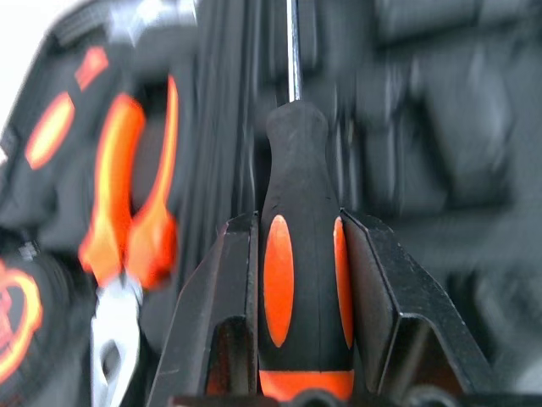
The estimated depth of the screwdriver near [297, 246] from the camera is 0.08 m.
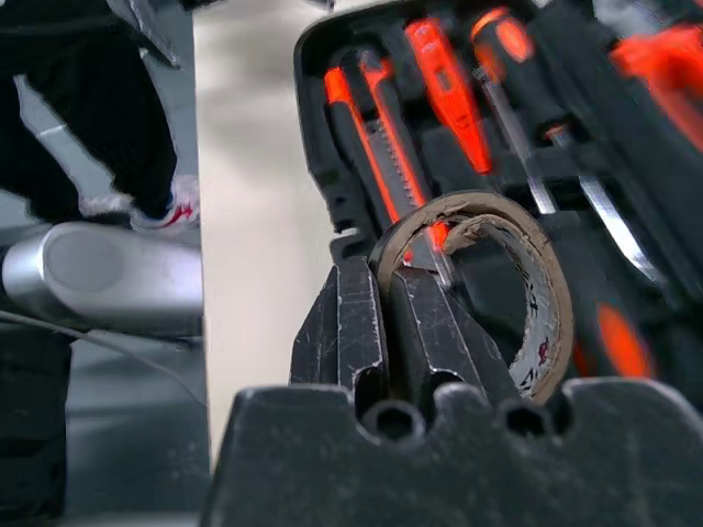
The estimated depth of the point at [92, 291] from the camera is 0.35 m.
